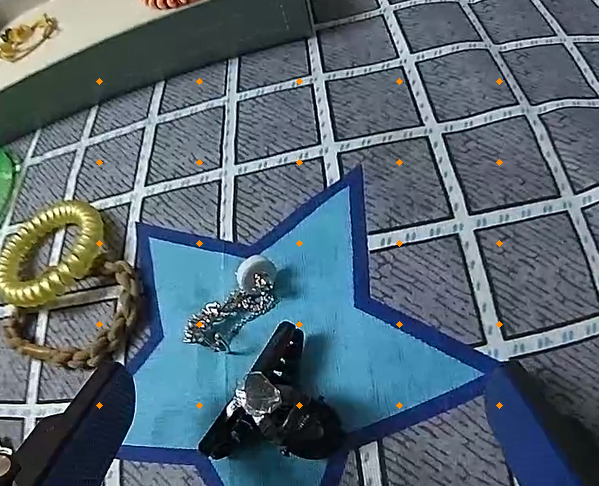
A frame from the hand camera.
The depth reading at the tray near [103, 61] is 20.8cm.
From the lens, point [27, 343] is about 15.3cm away.
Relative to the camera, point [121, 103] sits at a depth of 22.5cm.
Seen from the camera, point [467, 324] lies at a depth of 13.0cm.
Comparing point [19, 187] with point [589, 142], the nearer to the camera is point [589, 142].
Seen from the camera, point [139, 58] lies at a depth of 21.1cm.
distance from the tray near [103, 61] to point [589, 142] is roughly 21.8cm
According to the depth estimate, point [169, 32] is 20.2cm from the camera.
